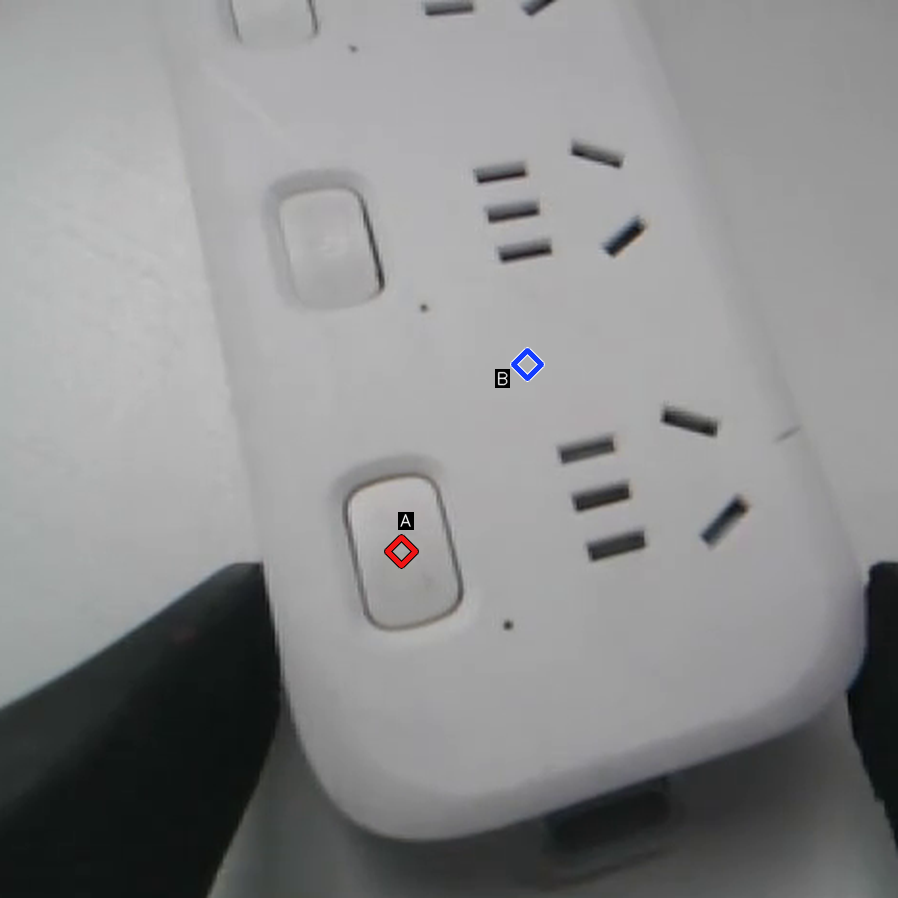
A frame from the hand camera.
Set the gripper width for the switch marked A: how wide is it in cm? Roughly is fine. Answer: About 1 cm.
